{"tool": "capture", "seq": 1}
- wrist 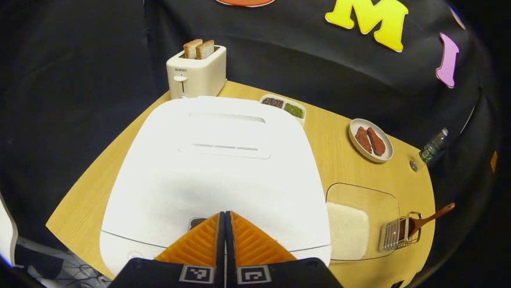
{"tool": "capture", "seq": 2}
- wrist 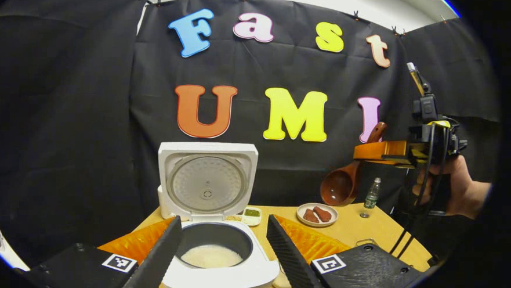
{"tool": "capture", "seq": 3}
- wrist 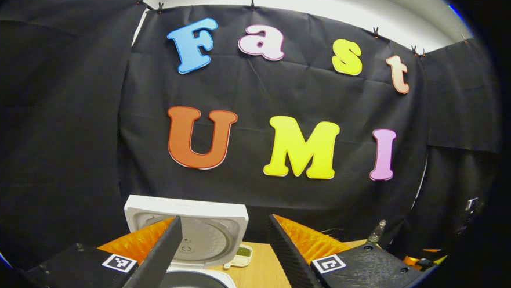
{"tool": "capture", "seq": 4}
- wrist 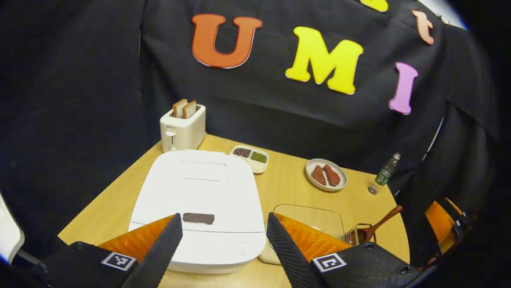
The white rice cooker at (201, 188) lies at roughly 31.9cm from the camera.
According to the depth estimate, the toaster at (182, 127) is 54.9cm from the camera.
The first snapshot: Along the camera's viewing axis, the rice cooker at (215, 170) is 18.8cm out.
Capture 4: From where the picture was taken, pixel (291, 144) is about 90.1cm away.
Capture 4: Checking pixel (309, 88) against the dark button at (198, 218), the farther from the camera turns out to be pixel (309, 88).
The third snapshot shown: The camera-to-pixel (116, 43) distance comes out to 54.4cm.
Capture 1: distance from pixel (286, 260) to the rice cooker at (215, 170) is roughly 12.9cm
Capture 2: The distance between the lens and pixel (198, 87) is 84.2cm.
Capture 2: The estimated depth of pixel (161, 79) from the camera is 80.5cm.
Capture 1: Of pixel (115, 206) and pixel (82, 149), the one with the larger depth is pixel (82, 149).
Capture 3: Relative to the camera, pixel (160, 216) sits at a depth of 25.7cm.
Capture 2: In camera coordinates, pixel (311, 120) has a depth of 91.5cm.
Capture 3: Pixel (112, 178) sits 64.7cm from the camera.
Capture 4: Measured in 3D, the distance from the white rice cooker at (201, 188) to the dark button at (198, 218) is 7.7cm.
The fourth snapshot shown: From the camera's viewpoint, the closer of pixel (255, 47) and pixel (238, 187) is pixel (238, 187).
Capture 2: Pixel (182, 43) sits 79.2cm from the camera.
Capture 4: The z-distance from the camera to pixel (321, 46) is 65.2cm.
